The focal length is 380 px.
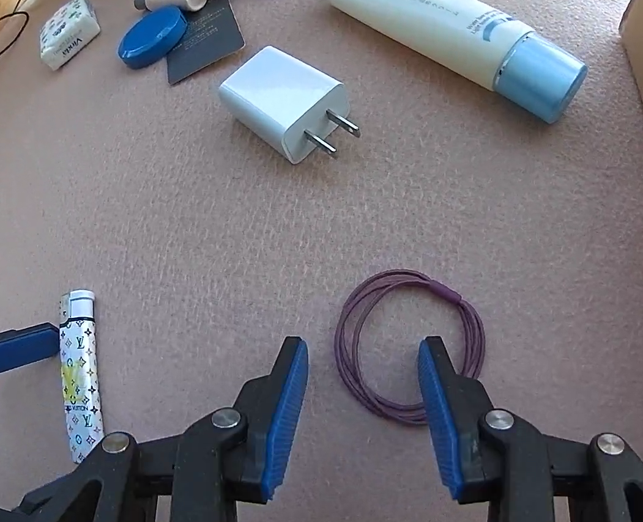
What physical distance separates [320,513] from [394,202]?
122mm

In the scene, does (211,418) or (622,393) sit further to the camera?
(622,393)

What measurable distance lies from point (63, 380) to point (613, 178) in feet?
0.870

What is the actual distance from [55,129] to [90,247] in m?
0.118

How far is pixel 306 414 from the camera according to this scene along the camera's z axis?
128 mm

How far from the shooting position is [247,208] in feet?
0.508

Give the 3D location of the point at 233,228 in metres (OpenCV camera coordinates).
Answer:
(-0.037, -0.013, 0.153)

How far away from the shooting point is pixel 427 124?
14.8 cm

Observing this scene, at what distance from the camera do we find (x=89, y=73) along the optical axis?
0.218 meters

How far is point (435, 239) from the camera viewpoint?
0.135 meters

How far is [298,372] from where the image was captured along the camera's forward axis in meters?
0.108

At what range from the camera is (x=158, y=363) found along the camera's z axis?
14.5 cm

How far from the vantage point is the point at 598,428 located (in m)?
0.102

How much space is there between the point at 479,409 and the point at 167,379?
0.394 ft

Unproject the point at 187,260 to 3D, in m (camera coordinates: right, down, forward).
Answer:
(-0.057, 0.000, 0.154)

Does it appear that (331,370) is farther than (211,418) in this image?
Yes

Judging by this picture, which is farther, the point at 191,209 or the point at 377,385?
the point at 191,209

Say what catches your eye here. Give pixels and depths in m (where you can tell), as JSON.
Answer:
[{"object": "blue lid", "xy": [152, 36], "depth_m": 0.191}, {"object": "tissue pack", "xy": [68, 31]}, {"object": "dark card", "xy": [206, 40], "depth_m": 0.190}, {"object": "purple hair tie", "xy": [408, 345]}, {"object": "cream tube", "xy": [458, 35], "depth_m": 0.129}, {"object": "white charger", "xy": [286, 105], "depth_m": 0.137}]
